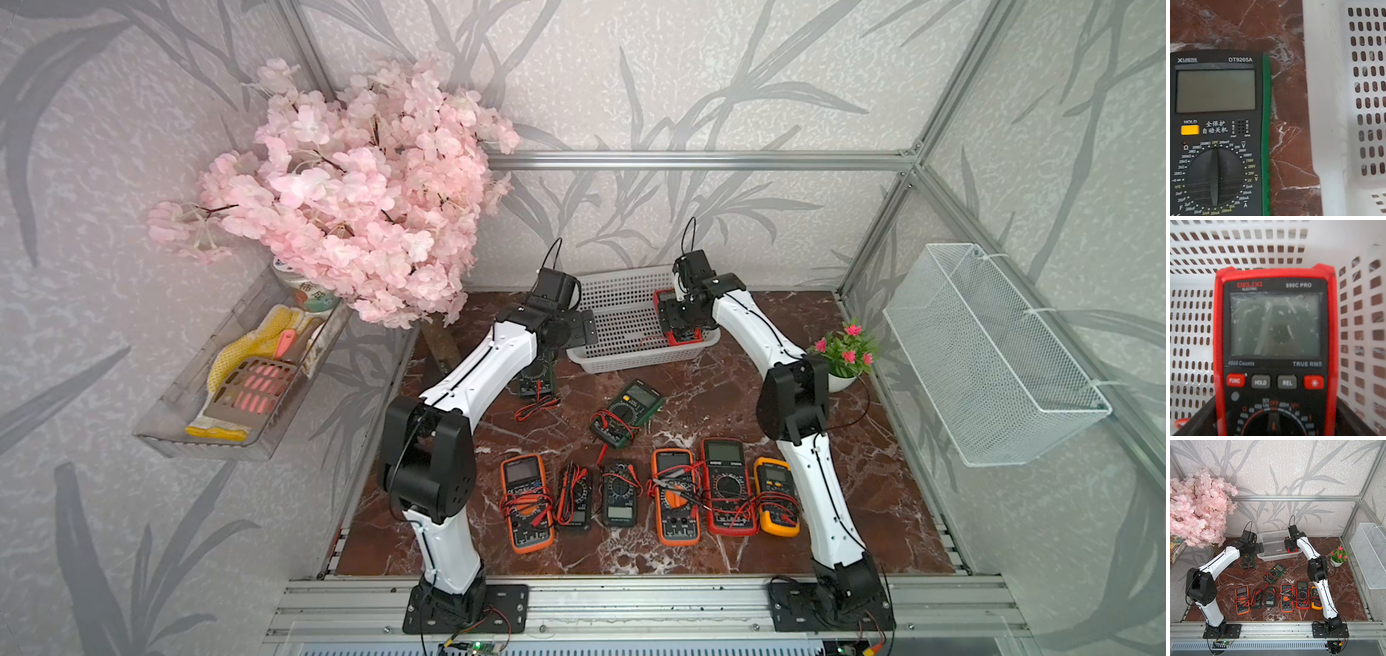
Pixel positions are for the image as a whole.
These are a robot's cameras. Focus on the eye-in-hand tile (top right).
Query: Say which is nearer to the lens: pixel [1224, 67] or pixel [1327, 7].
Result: pixel [1327, 7]
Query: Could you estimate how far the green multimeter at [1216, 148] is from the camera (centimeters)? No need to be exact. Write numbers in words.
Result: twenty-four centimetres
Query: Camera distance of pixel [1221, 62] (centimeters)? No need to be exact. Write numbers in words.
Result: twenty-five centimetres
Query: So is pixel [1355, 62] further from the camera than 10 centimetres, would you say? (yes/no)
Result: yes
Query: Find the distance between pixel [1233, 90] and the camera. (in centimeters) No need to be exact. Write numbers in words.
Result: twenty-five centimetres
